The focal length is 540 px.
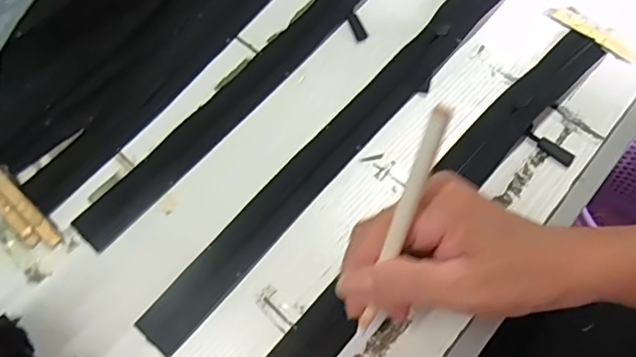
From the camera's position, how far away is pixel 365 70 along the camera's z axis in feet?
1.295

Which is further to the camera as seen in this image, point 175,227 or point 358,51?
point 358,51

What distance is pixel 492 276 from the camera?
0.251m

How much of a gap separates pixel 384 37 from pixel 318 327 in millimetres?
216

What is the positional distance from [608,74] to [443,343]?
22.5 cm

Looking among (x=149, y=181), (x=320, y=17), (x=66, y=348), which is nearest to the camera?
(x=66, y=348)

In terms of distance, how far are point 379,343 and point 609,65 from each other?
25.5 centimetres

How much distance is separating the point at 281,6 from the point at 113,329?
0.262 meters

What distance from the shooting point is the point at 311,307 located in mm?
324

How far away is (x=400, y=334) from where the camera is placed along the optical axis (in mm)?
313

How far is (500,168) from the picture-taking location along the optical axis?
0.351 meters

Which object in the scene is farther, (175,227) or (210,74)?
(210,74)

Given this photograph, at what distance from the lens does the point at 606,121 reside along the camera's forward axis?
1.181 feet

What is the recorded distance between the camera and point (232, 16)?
0.412 meters

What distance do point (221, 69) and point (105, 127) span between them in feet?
0.306

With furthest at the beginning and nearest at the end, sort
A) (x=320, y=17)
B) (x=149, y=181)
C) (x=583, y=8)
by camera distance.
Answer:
(x=583, y=8) → (x=320, y=17) → (x=149, y=181)

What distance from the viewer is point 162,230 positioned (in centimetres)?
34.6

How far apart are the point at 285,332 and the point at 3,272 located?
185 mm

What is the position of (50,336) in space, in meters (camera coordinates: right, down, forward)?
(-0.161, 0.095, 0.322)

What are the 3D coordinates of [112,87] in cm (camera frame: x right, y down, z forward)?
(-15.2, -6.8, 39.6)

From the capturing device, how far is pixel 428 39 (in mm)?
391

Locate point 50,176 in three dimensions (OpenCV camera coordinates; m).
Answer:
(-0.184, -0.001, 0.369)
